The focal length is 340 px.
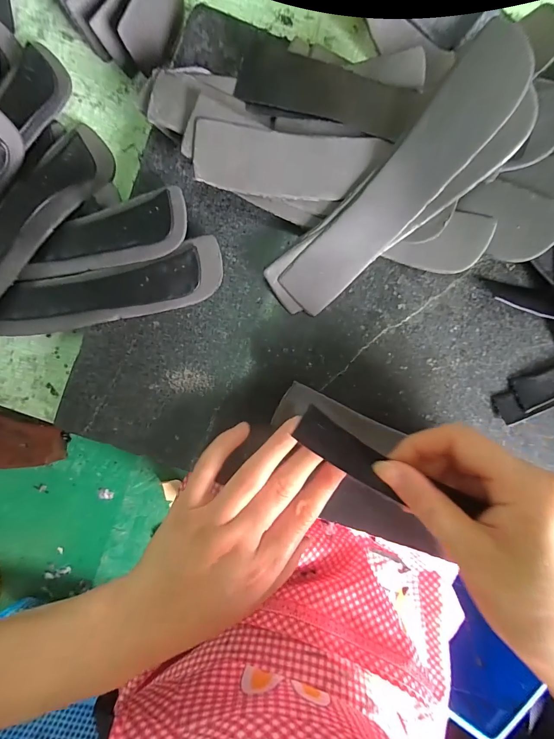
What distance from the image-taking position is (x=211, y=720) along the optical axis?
7.98 inches

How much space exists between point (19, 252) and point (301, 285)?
0.640ft

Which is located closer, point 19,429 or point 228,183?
point 228,183

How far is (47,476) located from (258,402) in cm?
104.0

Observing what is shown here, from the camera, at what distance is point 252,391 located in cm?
23.8

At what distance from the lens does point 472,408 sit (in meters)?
0.244

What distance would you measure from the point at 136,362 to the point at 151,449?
63mm

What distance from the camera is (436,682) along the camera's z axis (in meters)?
0.382

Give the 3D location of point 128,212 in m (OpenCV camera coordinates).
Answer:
(-0.097, -0.103, 0.221)

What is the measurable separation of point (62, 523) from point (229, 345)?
108.9 centimetres

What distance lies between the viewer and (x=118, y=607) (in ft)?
0.659

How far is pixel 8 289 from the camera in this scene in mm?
236

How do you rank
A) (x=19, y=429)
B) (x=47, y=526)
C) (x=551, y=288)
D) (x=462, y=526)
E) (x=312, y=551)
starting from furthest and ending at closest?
(x=47, y=526)
(x=312, y=551)
(x=19, y=429)
(x=551, y=288)
(x=462, y=526)

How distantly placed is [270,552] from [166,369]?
0.136m

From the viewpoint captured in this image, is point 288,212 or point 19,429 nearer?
point 288,212

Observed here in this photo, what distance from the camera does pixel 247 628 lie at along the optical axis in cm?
31.0

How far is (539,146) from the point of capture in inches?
7.89

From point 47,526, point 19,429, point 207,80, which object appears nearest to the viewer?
point 207,80

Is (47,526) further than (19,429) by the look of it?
Yes

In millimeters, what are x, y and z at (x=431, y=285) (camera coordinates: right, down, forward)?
(108, -59, 238)

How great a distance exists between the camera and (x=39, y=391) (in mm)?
257

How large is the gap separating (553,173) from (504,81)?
63mm

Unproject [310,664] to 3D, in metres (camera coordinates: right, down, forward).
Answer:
(0.028, 0.251, 0.288)
